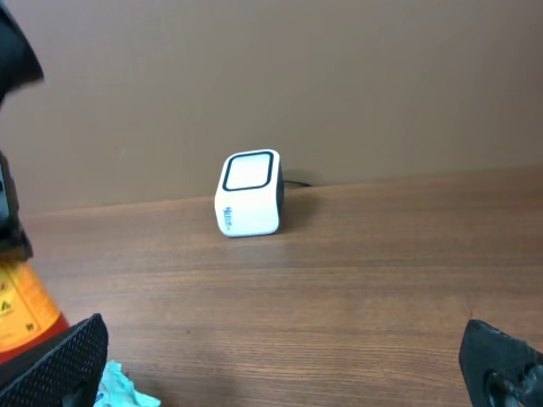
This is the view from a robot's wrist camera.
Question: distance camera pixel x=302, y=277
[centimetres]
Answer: 41.3 centimetres from the camera.

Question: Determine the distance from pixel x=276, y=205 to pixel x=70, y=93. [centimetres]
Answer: The distance is about 43.7 centimetres.

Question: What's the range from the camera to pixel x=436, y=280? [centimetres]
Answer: Somewhere near 36.3 centimetres.

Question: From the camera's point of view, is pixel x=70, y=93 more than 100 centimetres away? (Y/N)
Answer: N

